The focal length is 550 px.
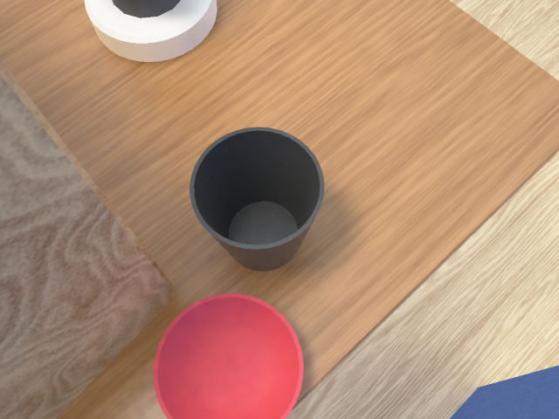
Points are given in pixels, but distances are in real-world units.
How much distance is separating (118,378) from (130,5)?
12.69 inches

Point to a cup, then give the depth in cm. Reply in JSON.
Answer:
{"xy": [258, 195], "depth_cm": 46.0}

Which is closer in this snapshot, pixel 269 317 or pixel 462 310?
pixel 269 317

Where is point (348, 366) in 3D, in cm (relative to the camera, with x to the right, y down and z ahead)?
(16.6, 38.0, 133.4)

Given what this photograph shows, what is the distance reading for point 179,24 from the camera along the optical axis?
505 mm

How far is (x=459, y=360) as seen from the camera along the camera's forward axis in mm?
1333

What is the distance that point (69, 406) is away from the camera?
1.350 feet

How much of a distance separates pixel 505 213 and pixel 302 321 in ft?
3.949

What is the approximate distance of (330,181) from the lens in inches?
18.86

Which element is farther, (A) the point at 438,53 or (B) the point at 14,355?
(A) the point at 438,53

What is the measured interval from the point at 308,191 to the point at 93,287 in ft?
0.544

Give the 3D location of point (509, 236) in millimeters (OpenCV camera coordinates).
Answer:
(608, 73, 1453)

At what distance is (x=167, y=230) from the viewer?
46.4cm

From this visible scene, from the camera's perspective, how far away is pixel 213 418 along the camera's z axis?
39.9cm

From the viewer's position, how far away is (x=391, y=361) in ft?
4.382

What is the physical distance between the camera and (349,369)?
1.331 m

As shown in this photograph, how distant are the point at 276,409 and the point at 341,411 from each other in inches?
38.28
